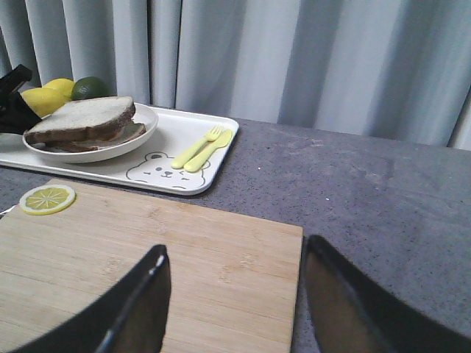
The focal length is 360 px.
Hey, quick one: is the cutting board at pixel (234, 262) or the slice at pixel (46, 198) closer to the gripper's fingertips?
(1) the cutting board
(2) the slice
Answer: (1) the cutting board
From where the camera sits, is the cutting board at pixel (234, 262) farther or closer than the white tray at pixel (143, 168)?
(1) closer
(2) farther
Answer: (1) closer
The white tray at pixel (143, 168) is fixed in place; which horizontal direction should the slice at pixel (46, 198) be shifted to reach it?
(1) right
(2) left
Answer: (1) right
